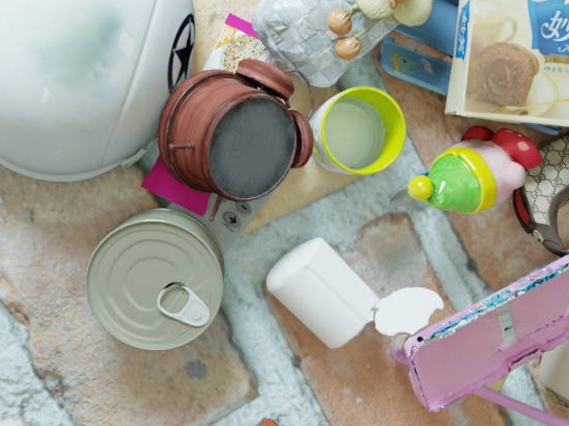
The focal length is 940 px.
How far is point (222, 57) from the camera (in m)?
0.927
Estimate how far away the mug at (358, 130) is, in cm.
93.2
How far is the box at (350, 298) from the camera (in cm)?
94.1
